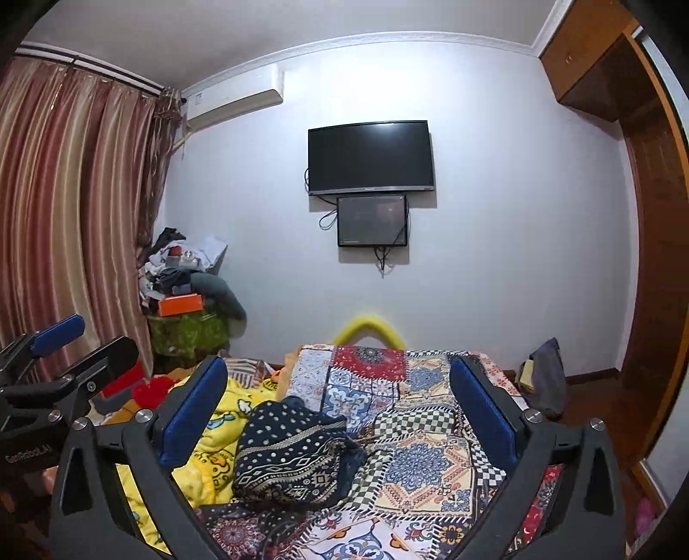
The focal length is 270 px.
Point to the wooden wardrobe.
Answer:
[650, 258]

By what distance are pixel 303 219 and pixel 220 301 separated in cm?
73.0

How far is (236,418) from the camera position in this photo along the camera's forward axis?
521 millimetres

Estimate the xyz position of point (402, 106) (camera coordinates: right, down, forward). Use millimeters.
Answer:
(401, -1083, 1309)

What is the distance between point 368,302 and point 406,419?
39.61 inches

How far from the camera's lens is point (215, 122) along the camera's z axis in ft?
5.335

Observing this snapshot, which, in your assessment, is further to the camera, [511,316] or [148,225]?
[148,225]

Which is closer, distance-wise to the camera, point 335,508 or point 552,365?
point 335,508

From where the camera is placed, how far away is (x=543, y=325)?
1.285m

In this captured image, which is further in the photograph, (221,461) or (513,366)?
(513,366)

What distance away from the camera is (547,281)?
1.246 metres

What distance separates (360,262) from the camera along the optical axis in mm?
1518

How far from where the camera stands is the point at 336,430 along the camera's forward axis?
494mm

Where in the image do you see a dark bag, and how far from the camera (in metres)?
(547, 379), 1.106 metres

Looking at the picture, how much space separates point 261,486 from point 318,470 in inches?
3.98

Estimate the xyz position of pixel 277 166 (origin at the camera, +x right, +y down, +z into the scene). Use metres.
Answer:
(-0.373, -0.757, 1.552)

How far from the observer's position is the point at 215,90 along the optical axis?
143.5 centimetres

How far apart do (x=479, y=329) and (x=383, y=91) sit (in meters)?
1.573

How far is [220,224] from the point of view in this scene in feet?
5.595
